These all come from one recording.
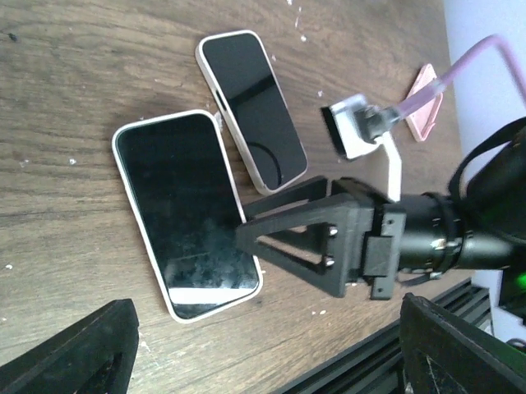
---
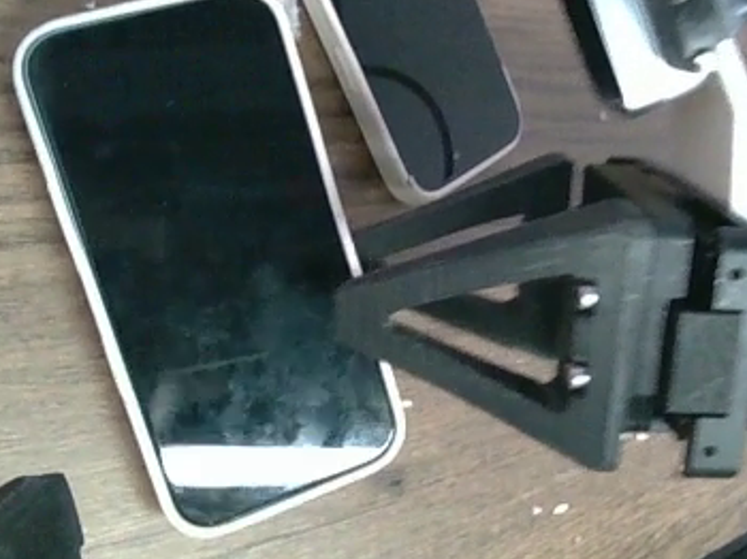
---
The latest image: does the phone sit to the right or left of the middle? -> left
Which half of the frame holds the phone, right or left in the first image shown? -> left
